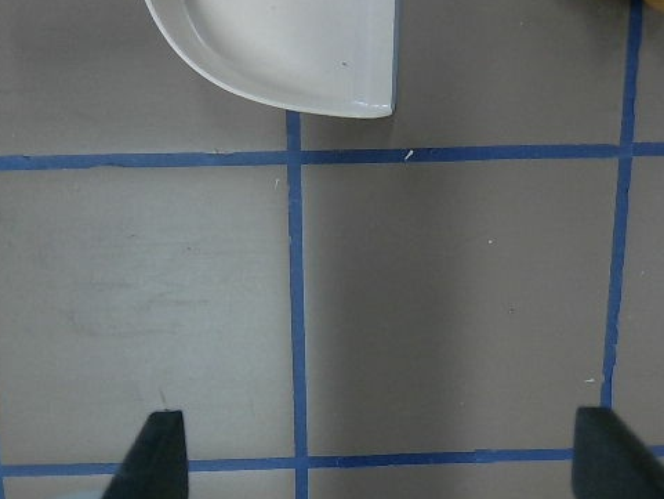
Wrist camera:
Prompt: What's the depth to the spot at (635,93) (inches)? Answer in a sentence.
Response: From the lens, the spot at (635,93) is about 18.0 in away.

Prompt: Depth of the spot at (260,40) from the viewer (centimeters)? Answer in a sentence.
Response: The estimated depth of the spot at (260,40) from the camera is 44.3 cm.

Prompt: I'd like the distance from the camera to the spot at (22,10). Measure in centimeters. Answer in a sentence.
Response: From the viewpoint of this photo, the spot at (22,10) is 43.6 cm away.

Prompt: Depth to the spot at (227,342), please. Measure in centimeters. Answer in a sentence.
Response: From the lens, the spot at (227,342) is about 48.4 cm away.

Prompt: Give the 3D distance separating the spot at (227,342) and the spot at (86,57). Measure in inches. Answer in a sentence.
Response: The spot at (227,342) and the spot at (86,57) sit about 8.8 in from each other.

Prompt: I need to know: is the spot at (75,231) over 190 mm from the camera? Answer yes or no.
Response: yes

